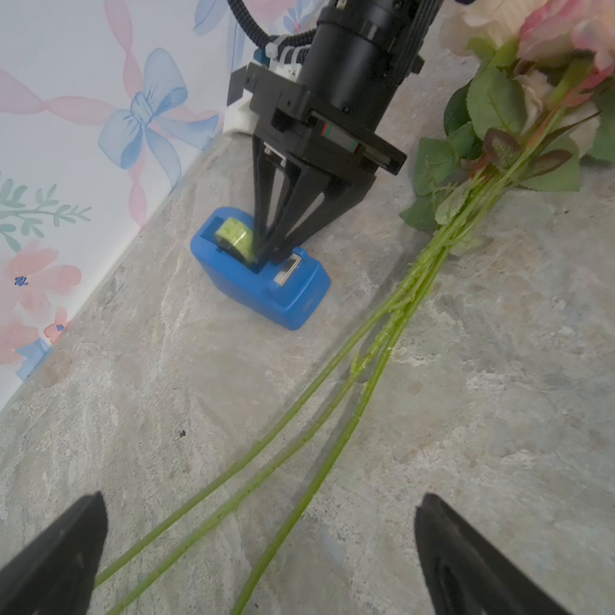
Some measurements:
Q: State the lateral offset of the yellow-green tape roll located at (x=232, y=233) with respect to the gripper tips.
A: Estimate: 2 centimeters to the left.
Q: The yellow-green tape roll located at (x=232, y=233): still ahead of the fingertips after they advance 10 centimeters in the direction they face?
A: yes
